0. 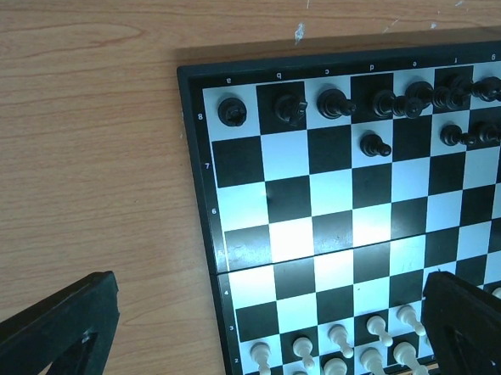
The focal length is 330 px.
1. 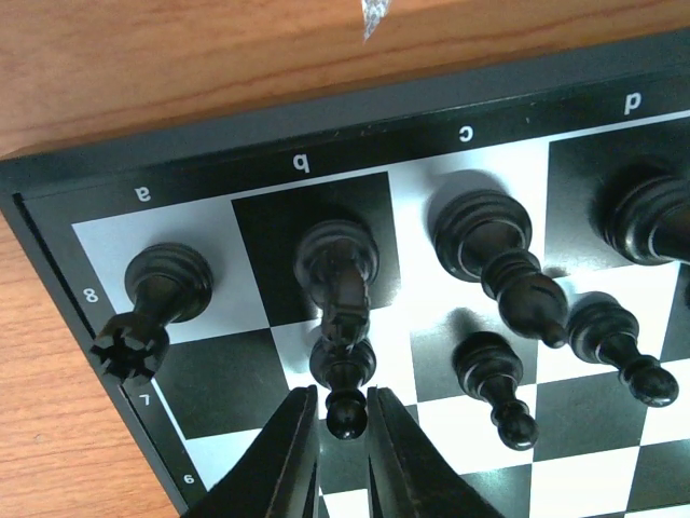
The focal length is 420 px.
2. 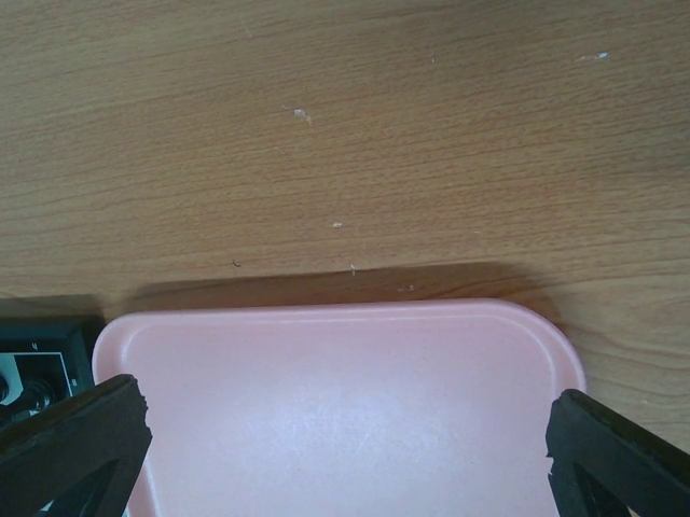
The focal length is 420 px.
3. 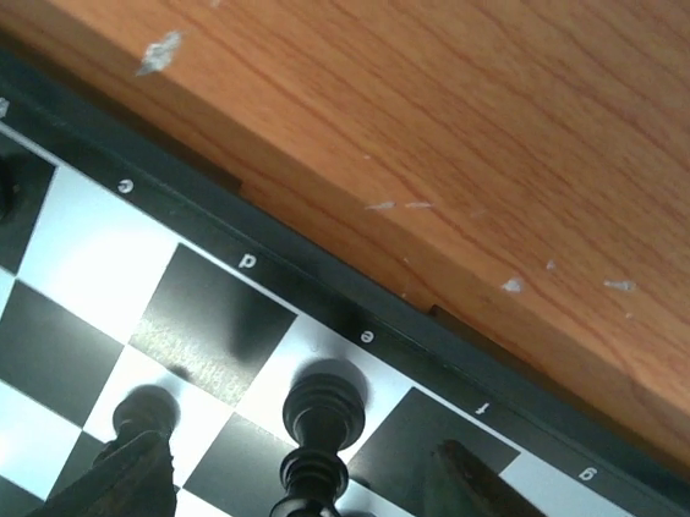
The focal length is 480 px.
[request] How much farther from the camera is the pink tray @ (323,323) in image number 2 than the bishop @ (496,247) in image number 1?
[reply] 10.9 cm
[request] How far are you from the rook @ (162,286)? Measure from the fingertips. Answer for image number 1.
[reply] 4.8 cm
